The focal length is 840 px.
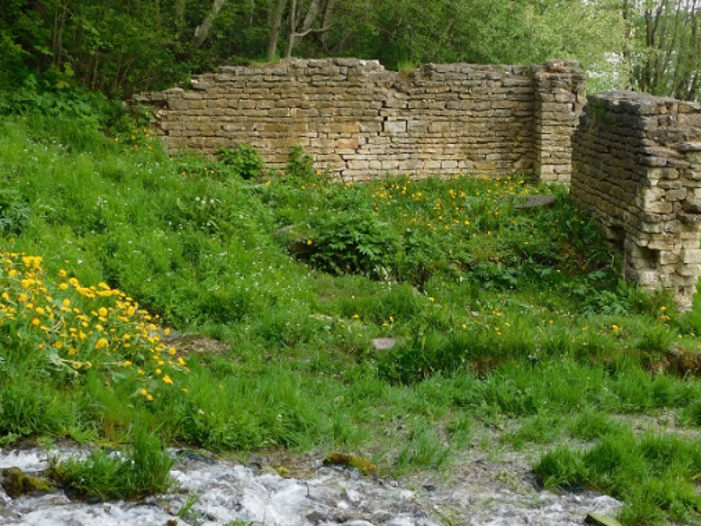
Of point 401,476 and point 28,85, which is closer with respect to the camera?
point 401,476

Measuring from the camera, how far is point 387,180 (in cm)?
1309

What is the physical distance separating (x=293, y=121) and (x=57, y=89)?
3.39 metres

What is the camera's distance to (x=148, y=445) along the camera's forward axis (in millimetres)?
4066

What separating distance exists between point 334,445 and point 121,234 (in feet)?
12.6

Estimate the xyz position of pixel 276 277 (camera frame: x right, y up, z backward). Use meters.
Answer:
(-0.71, -0.14, -8.27)

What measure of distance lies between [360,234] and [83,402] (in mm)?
5234

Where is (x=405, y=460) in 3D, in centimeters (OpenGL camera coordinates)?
(33, -116, -498)

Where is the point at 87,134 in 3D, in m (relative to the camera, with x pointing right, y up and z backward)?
(-3.29, 1.61, -10.80)

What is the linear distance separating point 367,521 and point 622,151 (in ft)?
22.5

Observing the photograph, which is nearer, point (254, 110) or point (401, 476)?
point (401, 476)

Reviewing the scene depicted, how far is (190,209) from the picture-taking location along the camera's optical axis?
30.2 ft

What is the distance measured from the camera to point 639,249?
9159 mm

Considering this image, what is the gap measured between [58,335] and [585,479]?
3.22m

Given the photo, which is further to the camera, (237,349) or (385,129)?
(385,129)

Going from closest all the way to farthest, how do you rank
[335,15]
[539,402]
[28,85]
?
1. [539,402]
2. [28,85]
3. [335,15]

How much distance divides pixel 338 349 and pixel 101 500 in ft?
11.0

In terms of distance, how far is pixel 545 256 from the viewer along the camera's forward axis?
32.7 ft

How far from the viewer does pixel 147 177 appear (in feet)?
32.4

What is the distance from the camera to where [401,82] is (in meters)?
13.4

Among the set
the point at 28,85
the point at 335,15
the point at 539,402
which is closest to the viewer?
the point at 539,402

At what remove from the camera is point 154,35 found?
40.3 feet

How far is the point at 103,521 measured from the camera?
3653 mm
